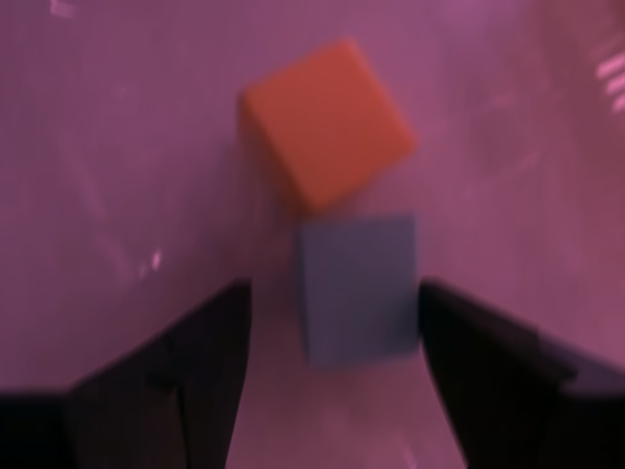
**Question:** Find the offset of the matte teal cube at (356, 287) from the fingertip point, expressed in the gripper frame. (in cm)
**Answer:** right by 0.2, up by 0.8, back by 0.6

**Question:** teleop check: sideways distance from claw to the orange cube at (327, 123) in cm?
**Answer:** left by 0.6

